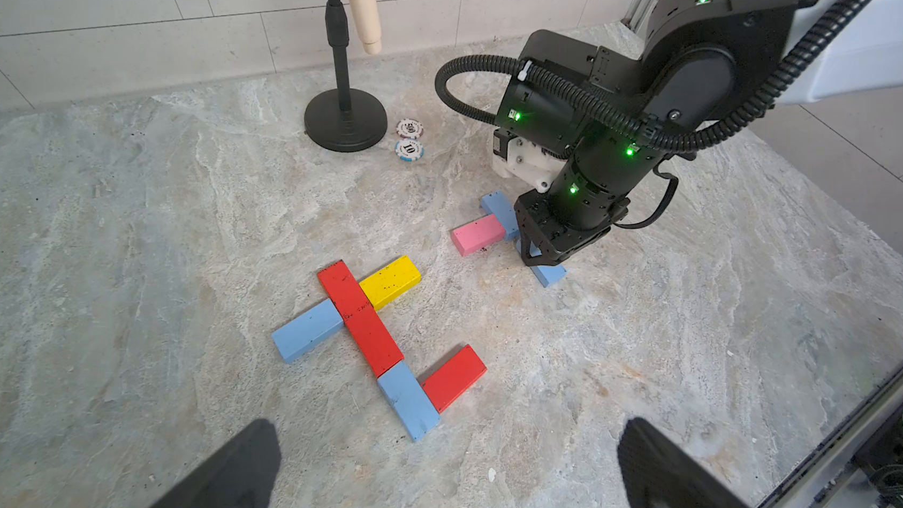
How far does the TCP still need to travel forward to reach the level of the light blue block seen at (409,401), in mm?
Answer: The forward offset of the light blue block seen at (409,401) from the gripper's fingertips along the gripper's pointing direction is 156 mm.
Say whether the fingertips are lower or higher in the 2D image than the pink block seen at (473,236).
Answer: The fingertips are lower in the 2D image.
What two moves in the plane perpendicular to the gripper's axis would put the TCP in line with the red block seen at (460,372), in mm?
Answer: To center the red block seen at (460,372) on the tool axis, the gripper moves 9 mm to the right and 182 mm down.
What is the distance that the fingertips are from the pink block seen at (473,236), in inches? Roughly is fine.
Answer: The Euclidean distance from the gripper fingertips to the pink block seen at (473,236) is 13 in.
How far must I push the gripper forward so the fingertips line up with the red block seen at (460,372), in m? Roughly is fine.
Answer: Along the tool axis, the red block seen at (460,372) sits beyond the tool tip by 0.18 m.
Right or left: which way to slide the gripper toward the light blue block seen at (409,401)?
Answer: Relative to the end effector, the light blue block seen at (409,401) falls on the left.
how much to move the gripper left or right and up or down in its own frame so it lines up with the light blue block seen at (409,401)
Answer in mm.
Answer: The in-plane displacement from the gripper axis to the light blue block seen at (409,401) amounts to 36 mm to the left and 187 mm down.
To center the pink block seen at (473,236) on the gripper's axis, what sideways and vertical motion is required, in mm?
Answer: Aligning the claw with the pink block seen at (473,236) in the gripper's frame takes 28 mm to the right and 115 mm down.
